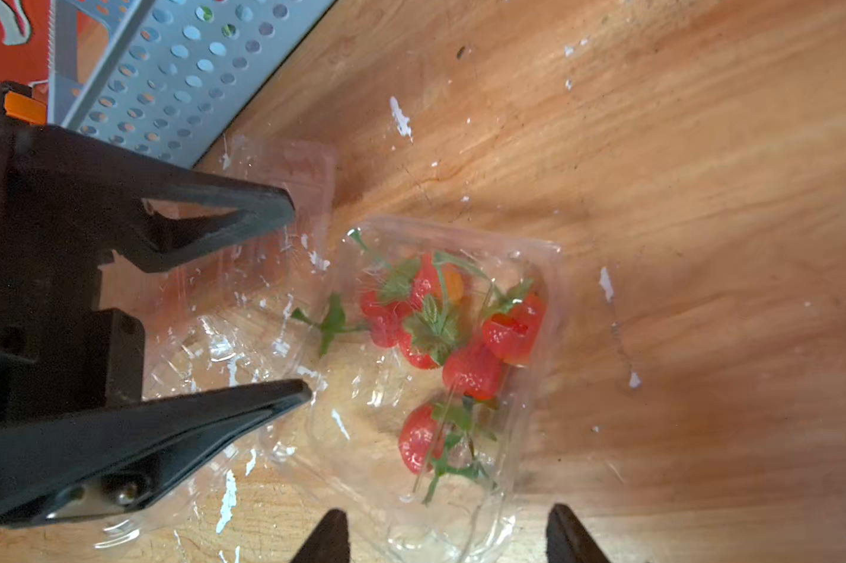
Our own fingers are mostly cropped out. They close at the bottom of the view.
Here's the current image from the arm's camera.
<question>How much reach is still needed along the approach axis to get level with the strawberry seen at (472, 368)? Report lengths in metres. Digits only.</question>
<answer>0.068</answer>
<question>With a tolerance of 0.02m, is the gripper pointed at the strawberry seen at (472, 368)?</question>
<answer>yes</answer>
